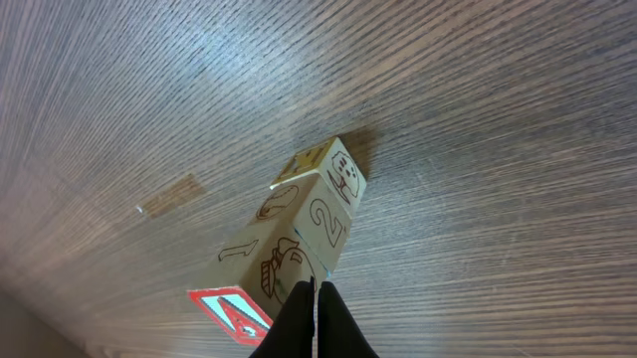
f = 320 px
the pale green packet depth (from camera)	not found
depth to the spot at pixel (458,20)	11.3 centimetres
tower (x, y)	(298,239)
